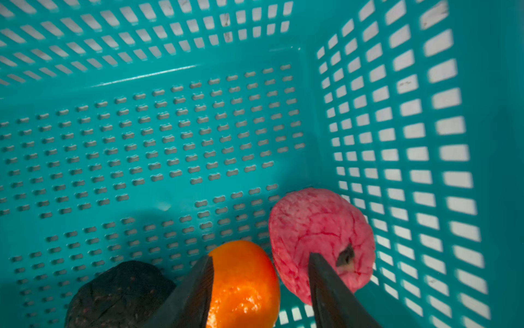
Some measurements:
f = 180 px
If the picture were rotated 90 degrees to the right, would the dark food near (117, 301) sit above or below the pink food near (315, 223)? Above
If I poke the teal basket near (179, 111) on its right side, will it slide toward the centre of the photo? No
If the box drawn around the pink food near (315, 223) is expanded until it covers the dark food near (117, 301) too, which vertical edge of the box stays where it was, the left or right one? Right
